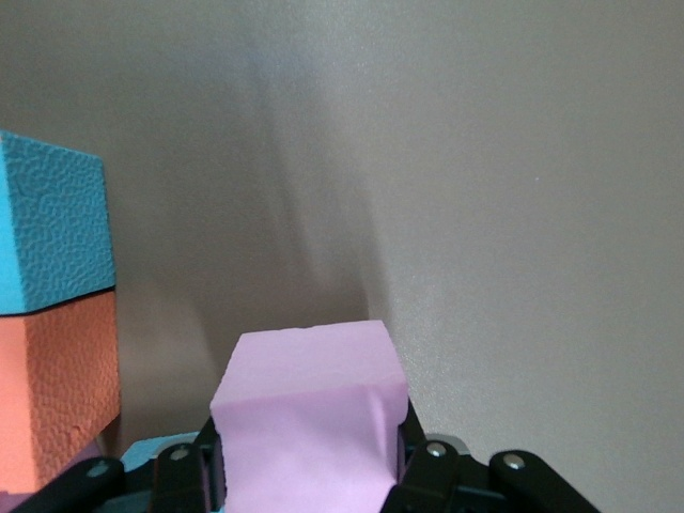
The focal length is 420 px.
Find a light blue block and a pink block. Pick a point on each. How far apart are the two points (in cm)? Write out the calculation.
Light blue block: at (56, 241), depth ≈ 15.2 cm
Pink block: at (310, 403), depth ≈ 12.3 cm
Offset across the image ≈ 10.9 cm
Depth offset = 15.2 − 12.3 = 2.9 cm
Total distance = √(offset across the image² + depth offset²) = √(10.9² + 2.9²) = 11.3 cm
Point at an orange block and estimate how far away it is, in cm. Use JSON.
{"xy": [60, 395], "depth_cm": 15.2}
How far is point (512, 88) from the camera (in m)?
0.20
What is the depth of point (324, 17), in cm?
19.2
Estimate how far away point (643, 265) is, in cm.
21.0
